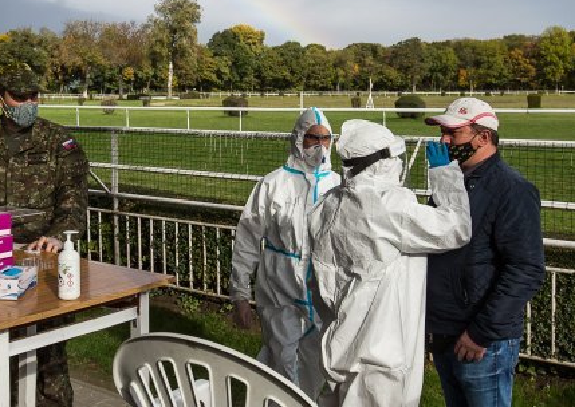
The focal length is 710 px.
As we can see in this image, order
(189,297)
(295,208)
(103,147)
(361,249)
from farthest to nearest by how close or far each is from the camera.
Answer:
(103,147)
(189,297)
(295,208)
(361,249)

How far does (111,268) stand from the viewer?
11.1 ft

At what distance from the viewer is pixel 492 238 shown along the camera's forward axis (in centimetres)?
266

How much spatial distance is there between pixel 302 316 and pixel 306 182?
700 millimetres

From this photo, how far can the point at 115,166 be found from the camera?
6881 millimetres

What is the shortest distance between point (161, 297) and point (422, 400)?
10.4 feet

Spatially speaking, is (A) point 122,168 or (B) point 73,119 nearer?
(A) point 122,168

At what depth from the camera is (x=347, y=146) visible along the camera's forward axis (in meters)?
2.68

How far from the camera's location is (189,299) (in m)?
6.51

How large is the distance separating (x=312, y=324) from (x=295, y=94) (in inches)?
2604

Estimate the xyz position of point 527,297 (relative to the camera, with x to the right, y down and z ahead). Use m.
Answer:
(0.88, 0.35, 2.58)

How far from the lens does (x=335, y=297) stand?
8.91ft

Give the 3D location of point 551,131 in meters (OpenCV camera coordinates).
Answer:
(9.07, -2.46, 24.20)

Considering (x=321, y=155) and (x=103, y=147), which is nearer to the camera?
(x=321, y=155)

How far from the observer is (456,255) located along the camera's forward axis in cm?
274

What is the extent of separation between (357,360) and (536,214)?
2.85 feet

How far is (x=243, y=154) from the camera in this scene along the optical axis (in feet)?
29.7

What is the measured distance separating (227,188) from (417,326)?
6713 millimetres

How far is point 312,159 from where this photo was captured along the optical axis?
3.76 metres

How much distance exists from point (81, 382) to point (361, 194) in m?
3.10

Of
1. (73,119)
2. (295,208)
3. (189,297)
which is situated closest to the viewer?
(295,208)

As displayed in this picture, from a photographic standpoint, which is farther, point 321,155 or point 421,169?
point 421,169

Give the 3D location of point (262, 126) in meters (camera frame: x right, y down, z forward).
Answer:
(-0.95, -2.93, 27.53)
